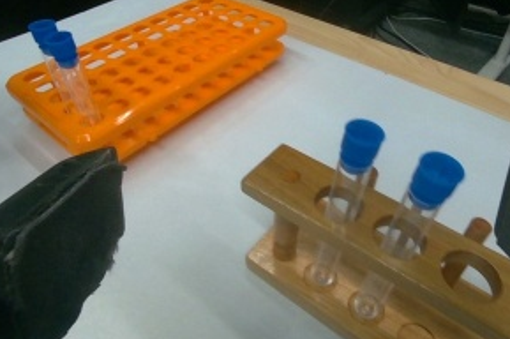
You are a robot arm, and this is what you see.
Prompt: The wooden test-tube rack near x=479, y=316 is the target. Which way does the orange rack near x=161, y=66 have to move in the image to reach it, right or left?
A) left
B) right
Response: B)

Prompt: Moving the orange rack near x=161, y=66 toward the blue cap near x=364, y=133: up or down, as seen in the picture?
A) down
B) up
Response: A)

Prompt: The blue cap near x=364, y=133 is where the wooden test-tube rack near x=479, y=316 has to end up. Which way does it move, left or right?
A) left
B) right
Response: A)

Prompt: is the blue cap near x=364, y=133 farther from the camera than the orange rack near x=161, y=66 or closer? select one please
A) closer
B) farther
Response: A)

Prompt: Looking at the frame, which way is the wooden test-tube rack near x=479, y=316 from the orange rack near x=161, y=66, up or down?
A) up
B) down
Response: B)

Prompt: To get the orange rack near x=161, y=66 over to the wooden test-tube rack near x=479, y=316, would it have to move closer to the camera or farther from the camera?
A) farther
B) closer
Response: B)

